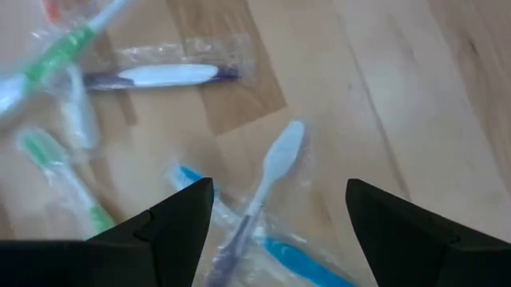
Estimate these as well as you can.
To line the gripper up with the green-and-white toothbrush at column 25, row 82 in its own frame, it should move 0.151m left and 0.036m up.
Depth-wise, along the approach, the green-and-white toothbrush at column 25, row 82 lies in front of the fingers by 0.065m.
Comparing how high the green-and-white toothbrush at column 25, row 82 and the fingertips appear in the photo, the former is higher.
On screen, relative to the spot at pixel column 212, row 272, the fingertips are higher.
